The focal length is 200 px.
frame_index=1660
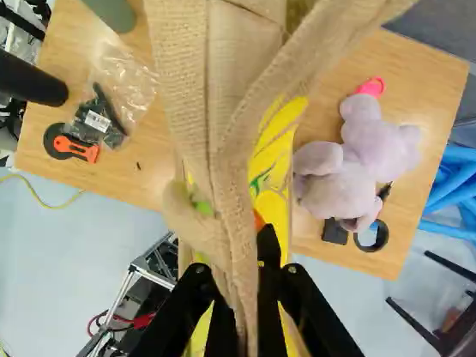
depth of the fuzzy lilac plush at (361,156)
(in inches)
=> 15.5 inches
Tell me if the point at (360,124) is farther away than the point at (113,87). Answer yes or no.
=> no
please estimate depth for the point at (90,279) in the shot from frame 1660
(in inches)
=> 49.9 inches
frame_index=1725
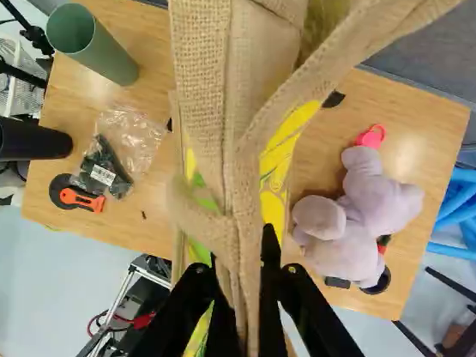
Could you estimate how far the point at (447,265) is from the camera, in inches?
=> 48.1 inches
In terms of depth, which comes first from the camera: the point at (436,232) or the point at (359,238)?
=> the point at (359,238)
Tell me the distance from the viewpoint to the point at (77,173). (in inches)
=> 20.7 inches
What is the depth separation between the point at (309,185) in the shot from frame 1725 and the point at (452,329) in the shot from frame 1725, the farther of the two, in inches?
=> 27.9 inches
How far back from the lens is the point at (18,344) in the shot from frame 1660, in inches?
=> 51.1 inches
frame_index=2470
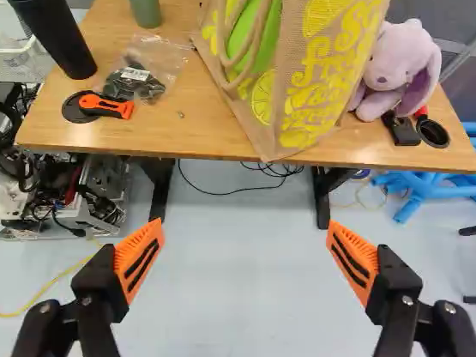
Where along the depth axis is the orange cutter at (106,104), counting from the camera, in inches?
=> 17.3 inches
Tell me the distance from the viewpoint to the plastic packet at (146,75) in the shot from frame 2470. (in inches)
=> 18.1 inches
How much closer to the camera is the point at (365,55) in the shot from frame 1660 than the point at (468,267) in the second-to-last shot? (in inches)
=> 28.6 inches
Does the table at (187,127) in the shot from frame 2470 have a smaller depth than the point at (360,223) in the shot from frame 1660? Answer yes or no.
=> no
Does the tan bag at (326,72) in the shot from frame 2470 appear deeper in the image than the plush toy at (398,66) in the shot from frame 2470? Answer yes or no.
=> no
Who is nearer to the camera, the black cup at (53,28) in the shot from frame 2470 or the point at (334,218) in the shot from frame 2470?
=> the black cup at (53,28) in the shot from frame 2470
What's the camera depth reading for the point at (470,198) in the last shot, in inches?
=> 49.2 inches
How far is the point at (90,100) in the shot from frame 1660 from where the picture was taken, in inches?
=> 20.1 inches
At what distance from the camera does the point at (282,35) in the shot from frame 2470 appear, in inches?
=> 9.4 inches
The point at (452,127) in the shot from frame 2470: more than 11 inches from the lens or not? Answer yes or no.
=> yes
